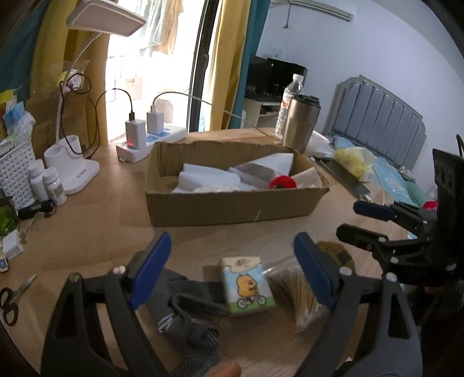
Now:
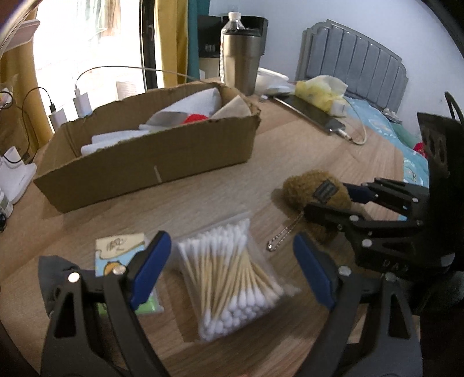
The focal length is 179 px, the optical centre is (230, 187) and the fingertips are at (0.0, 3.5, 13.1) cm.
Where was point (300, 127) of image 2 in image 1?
[340, 191]
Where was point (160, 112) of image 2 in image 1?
[250, 163]
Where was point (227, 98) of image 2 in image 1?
[299, 163]
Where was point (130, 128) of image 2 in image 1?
[220, 167]
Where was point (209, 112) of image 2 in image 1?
[288, 172]
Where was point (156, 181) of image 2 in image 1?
[250, 219]
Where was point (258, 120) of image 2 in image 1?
[328, 190]
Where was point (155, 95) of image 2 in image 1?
[247, 147]
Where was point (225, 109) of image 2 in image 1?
[302, 175]
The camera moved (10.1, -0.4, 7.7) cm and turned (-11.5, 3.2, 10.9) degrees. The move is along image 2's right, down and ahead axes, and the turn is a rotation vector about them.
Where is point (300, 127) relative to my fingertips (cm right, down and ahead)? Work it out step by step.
Match in image 1: (340, 191)
Lens distortion: too large to triangulate
Estimated depth ≈ 29.2 cm
Right of the camera ≈ 12.6 cm
Down from the camera ≈ -10.8 cm
From the fingertips = (right, down, depth) − fingertips = (12.6, -10.8, 29.2) − (0.0, 3.5, 13.1) = (12.6, -14.3, 16.1) cm
Between the fingers? no
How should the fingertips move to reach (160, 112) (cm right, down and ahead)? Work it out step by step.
Match in image 1: (250, 163)
Lens distortion: too large to triangulate
Estimated depth ≈ 21.3 cm
Right of the camera ≈ -9.5 cm
Down from the camera ≈ -10.2 cm
From the fingertips = (right, down, depth) − fingertips = (-9.5, -10.2, 21.3) − (0.0, 3.5, 13.1) = (-9.5, -13.7, 8.2) cm
Between the fingers? no
